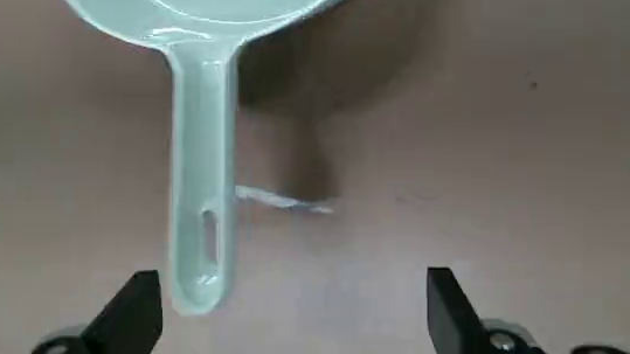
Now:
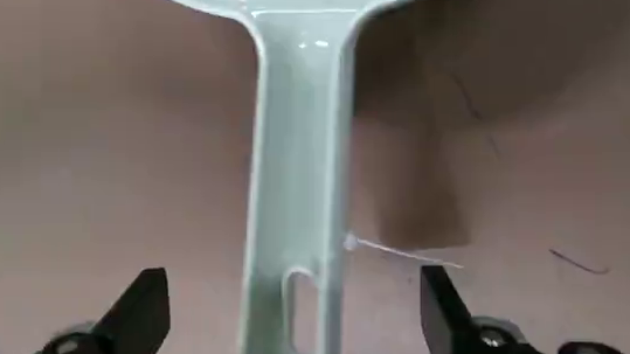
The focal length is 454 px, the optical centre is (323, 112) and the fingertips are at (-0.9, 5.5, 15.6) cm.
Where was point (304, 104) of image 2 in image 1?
[205, 104]
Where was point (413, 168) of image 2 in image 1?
[297, 144]
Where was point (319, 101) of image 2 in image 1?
[215, 101]
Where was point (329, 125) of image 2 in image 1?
[221, 118]
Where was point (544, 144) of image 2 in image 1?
[383, 121]
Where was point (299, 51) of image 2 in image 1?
[202, 68]
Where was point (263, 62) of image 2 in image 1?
[180, 75]
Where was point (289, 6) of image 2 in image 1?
[196, 36]
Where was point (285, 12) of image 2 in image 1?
[193, 41]
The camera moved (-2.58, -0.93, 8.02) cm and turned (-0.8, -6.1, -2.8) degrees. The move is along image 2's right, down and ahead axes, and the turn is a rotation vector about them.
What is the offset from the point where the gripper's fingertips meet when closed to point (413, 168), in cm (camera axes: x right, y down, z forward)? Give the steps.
Same point in image 1: (297, 144)
Lens distortion: small
Corrected for the turn = (297, 144) rotated by (0.8, 6.1, 2.8) degrees = (344, 137)
Disparity in x = 344 - 413 = -69 px
Pixels from centre = 344 - 323 = 21 px
Depth = (focal length · move right - pixels from centre · move ahead) / disparity = (454 · (-2.58) - 21 · 8.02) / (-69) = (-1171.32 - 168.42) / (-69) = -1339.74 / (-69) = 19.4 cm
Right of the camera = (x - centre x) · depth / focal length = (413 - 323) · 19.4 / 454 = 3.8 cm
Down from the camera = (y - centre y) · depth / focal length = (168 - 112) · 19.4 / 454 = 2.4 cm
Offset = (right, down, depth) - fingertips = (3.8, 2.4, 19.4) - (-0.9, 5.5, 15.6) = (4.7, -3.1, 3.8) cm
Between the fingers? no
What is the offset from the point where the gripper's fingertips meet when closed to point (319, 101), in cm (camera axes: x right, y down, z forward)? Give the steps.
Same point in image 1: (215, 101)
Lens distortion: small
Corrected for the turn = (215, 101) rotated by (0.8, 6.1, 2.8) degrees = (266, 91)
Disparity in x = 266 - 319 = -53 px
Pixels from centre = 266 - 323 = -57 px
Depth = (focal length · move right - pixels from centre · move ahead) / disparity = (454 · (-2.58) - (-57) · 8.02) / (-53) = (-1171.32 - (-457.14)) / (-53) = -714.18 / (-53) = 13.5 cm
Right of the camera = (x - centre x) · depth / focal length = (319 - 323) · 13.5 / 454 = -0.1 cm
Down from the camera = (y - centre y) · depth / focal length = (101 - 112) · 13.5 / 454 = -0.3 cm
Offset = (right, down, depth) - fingertips = (-0.1, -0.3, 13.5) - (-0.9, 5.5, 15.6) = (0.8, -5.8, -2.1) cm
Between the fingers? no
